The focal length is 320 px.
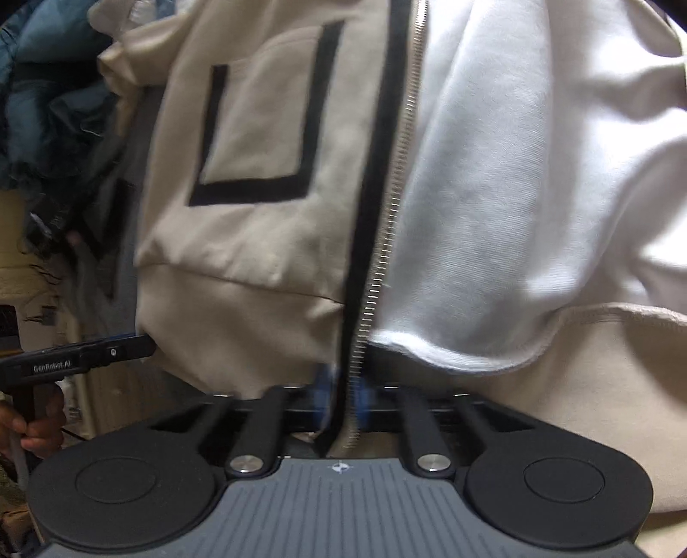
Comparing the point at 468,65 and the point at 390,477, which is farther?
the point at 468,65

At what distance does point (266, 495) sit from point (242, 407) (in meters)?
0.039

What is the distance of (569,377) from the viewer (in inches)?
4.68

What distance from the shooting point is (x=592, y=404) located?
0.112 metres

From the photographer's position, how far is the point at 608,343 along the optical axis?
0.108 meters

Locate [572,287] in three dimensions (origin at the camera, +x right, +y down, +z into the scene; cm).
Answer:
(8.9, -0.3, 10.0)

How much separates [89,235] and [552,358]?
570 mm

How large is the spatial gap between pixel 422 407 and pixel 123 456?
0.078m

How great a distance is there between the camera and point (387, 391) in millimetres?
101

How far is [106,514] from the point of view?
36mm

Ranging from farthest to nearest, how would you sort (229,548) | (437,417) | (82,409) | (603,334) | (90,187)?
(82,409) > (90,187) > (603,334) > (437,417) > (229,548)

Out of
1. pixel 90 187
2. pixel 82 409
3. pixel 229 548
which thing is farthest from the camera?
pixel 82 409

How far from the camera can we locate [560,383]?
12.2 cm

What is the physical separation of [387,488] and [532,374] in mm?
110

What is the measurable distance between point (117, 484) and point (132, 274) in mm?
379

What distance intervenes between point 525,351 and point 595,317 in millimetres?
51

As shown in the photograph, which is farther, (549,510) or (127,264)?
(127,264)

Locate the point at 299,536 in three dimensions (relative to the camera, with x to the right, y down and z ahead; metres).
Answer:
(-0.007, 0.039, 0.041)

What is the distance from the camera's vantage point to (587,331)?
11.4cm

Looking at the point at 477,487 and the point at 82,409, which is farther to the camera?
the point at 82,409

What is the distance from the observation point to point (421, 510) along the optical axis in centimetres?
4.6

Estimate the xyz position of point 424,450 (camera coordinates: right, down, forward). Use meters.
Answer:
(0.018, 0.034, 0.063)

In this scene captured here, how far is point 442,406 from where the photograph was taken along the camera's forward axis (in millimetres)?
86
